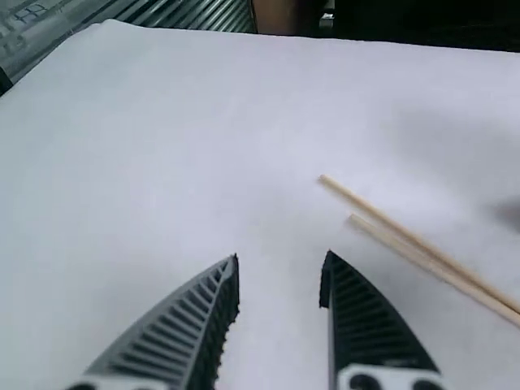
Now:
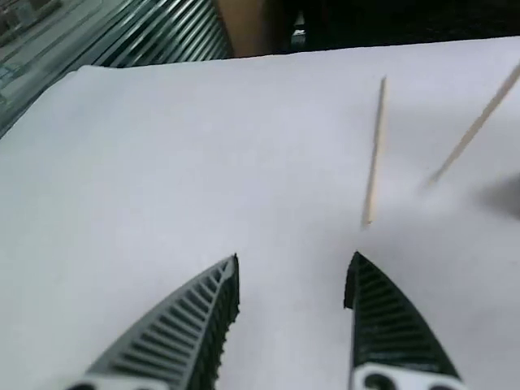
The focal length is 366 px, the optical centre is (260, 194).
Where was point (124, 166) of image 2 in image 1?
[142, 129]
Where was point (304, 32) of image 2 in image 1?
[332, 16]
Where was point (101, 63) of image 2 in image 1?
[125, 19]
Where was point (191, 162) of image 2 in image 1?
[209, 134]
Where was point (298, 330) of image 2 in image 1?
[299, 311]
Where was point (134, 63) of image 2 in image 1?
[156, 24]
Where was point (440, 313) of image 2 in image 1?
[436, 315]
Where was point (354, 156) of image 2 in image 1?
[372, 153]
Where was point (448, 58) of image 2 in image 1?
[477, 69]
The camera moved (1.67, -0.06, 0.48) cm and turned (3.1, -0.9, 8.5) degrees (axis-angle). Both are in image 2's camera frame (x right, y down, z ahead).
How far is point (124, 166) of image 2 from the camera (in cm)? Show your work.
In image 1: (142, 129)
Lens distortion: small
With the camera's turn undone = (142, 129) rotated by (-3.1, 0.9, -8.5) degrees = (142, 167)
Disparity in x = 142 - 124 = 18 px
Pixels from centre = 142 - 260 = -118 px
Depth = (focal length * move right - pixels from centre * move ahead) / disparity = (366 * 1.67 - (-118) * 0.48) / 18 = (611.22 - (-56.64)) / 18 = 667.86 / 18 = 37.1 cm
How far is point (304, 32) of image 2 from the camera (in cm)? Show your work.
In image 1: (332, 16)
Lens distortion: small
With the camera's turn undone = (332, 16) rotated by (-3.1, 0.9, -8.5) degrees = (311, 31)
Disparity in x = 311 - 304 = 7 px, too small to triangulate
Estimated depth ≈ 75.3 cm
